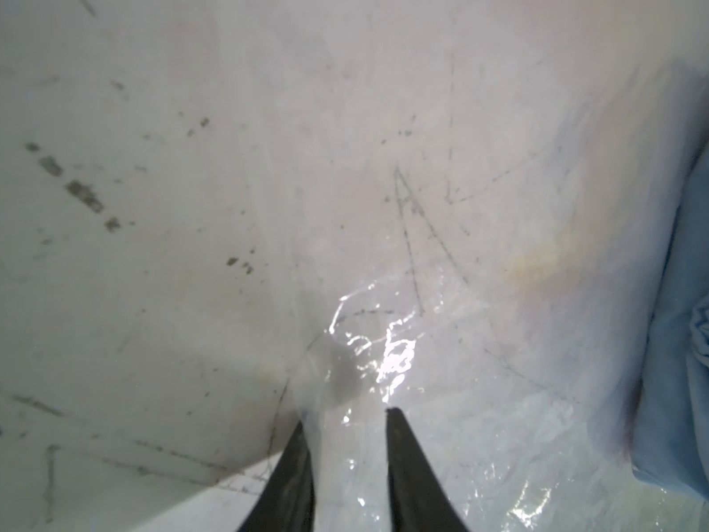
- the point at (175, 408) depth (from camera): 7.6 centimetres
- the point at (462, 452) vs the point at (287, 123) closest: the point at (287, 123)
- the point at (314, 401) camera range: 9.3 centimetres
